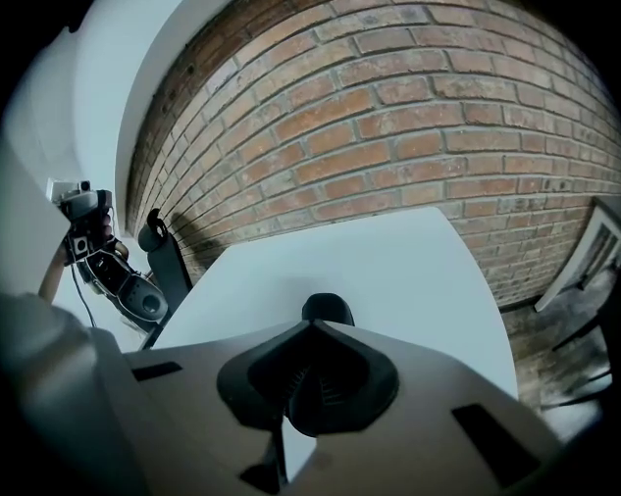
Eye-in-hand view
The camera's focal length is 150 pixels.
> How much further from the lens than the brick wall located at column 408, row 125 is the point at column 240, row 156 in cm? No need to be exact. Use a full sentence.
The difference in camera distance, the point at column 240, row 156 minus the brick wall located at column 408, row 125, is 14 centimeters.
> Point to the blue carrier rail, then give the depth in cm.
This photo doesn't show any blue carrier rail.
